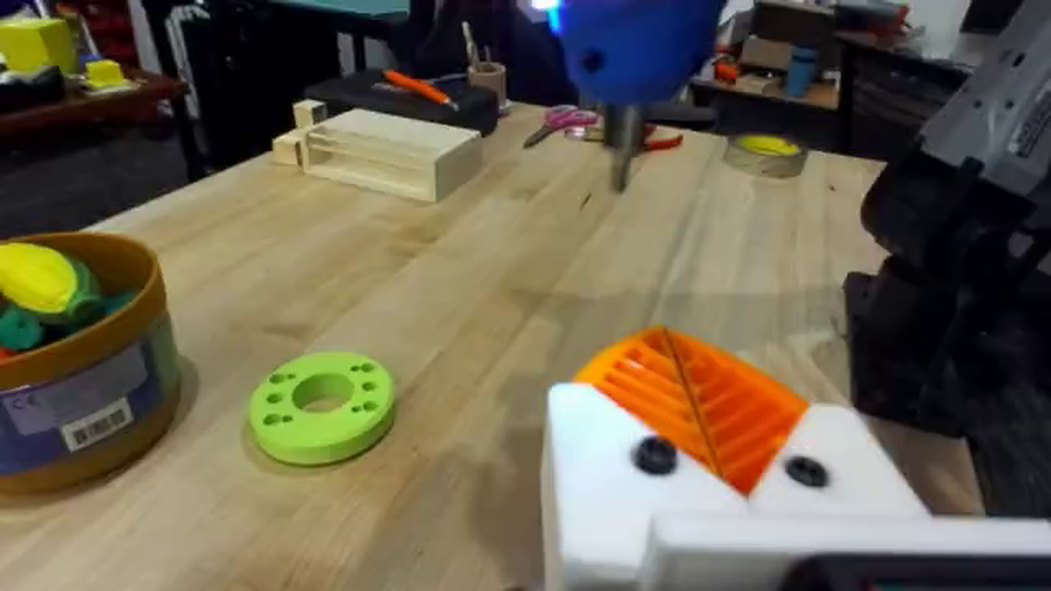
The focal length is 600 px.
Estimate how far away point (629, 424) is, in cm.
12.3
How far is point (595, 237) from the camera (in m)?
0.621
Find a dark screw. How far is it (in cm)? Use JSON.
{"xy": [654, 452], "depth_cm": 11.2}
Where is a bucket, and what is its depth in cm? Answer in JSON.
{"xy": [89, 388], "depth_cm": 30.3}
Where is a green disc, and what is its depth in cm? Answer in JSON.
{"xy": [322, 401], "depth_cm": 39.4}
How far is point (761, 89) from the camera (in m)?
2.188
